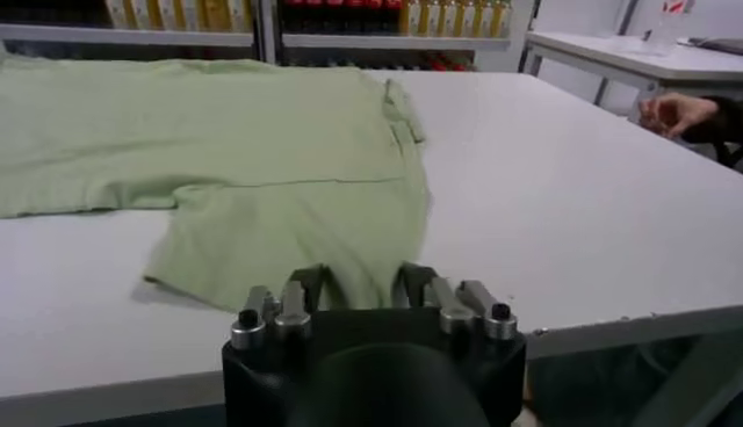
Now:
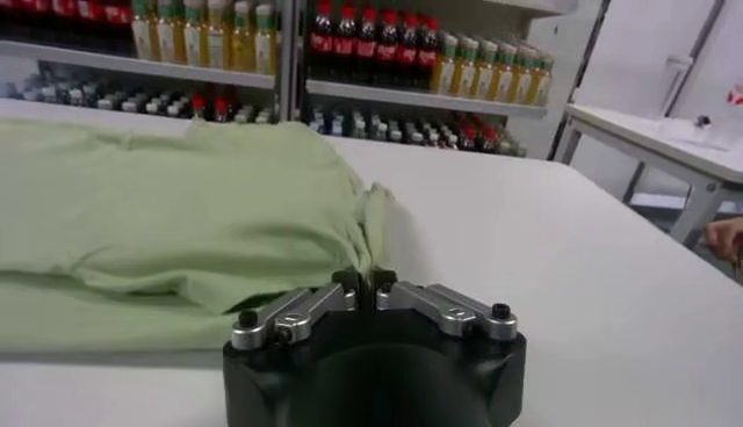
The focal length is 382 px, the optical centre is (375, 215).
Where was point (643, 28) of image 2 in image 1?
out of view
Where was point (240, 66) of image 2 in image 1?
[216, 27]
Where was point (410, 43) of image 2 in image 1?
out of view
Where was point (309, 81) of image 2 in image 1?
[284, 35]
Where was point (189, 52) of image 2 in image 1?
[164, 17]
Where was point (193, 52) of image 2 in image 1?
[168, 17]
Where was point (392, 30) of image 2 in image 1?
out of view
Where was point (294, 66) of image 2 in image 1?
[269, 21]
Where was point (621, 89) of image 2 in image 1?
[578, 17]
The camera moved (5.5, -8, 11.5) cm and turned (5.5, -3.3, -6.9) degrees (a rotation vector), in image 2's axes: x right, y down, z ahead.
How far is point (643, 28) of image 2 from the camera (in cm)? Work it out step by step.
Same point in image 1: out of view, so can't triangulate
Depth by eye ≈ 179.6 cm
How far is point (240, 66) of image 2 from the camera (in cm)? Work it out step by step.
Same point in image 1: (216, 27)
Lens distortion: small
Without the rotation = (216, 27) rotated by (-5.5, 3.3, 6.9) degrees = (267, 59)
Parallax in x = 267 − 240 = 27 px
Pixels from centre = 267 − 375 = -108 px
Depth = (focal length × move right − pixels from centre × move ahead) ÷ parallax = (382 × 5.5 − (-108) × 11.5) ÷ 27 = (2101 − (-1242)) ÷ 27 = 3343 ÷ 27 = 123.8 cm
